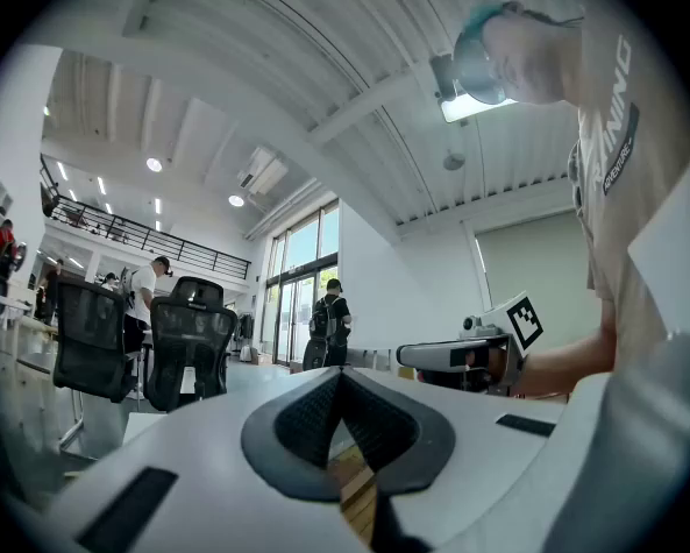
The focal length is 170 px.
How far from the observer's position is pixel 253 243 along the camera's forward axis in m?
6.650

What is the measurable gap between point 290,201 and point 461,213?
4.495 m

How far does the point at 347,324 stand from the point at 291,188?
15.991 feet

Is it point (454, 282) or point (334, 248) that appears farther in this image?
point (334, 248)

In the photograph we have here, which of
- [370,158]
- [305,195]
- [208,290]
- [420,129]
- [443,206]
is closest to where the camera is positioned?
[208,290]

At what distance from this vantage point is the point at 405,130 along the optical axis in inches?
52.71

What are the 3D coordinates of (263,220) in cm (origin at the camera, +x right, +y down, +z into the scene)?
(-283.9, -197.7, 567.6)

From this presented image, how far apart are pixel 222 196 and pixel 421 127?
690.2cm

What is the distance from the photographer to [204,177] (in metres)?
4.807

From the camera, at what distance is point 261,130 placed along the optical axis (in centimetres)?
111.0

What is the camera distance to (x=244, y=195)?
17.701 ft

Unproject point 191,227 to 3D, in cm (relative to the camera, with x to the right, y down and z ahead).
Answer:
(-522.1, -171.6, 472.5)

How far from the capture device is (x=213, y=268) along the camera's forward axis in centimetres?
534.1

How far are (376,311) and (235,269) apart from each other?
573.3 cm

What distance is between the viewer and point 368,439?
0.069 metres

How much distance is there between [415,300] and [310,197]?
411.0 centimetres

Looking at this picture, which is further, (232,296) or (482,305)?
(232,296)

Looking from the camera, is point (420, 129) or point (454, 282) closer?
point (420, 129)

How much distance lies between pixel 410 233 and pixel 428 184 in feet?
2.818

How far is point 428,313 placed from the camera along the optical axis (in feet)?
7.487

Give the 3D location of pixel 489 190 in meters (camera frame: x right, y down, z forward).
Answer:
(1.966, -1.180, 1.890)

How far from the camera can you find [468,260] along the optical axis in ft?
6.988

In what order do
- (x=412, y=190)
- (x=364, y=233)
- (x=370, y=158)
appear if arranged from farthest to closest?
(x=364, y=233) > (x=412, y=190) > (x=370, y=158)
